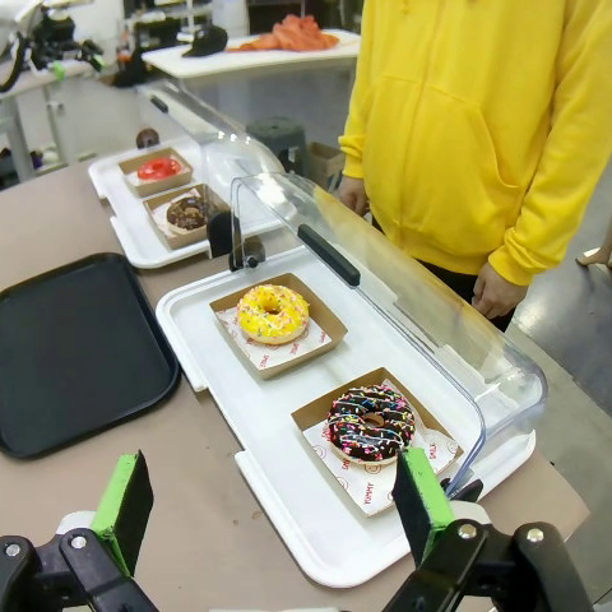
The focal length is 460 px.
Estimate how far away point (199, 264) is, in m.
0.72
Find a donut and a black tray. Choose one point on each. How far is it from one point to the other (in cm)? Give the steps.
Donut: at (370, 421), depth ≈ 46.7 cm
Black tray: at (78, 356), depth ≈ 57.8 cm
Gap across the image ≈ 37.9 cm
Depth gap = 57.8 - 46.7 = 11.1 cm
Distance = √(gap across the image² + depth gap²) = √(37.9² + 11.1²) = 39.5 cm
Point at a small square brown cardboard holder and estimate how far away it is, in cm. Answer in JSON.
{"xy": [129, 166], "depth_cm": 95.4}
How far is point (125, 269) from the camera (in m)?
0.71
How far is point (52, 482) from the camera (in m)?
0.44
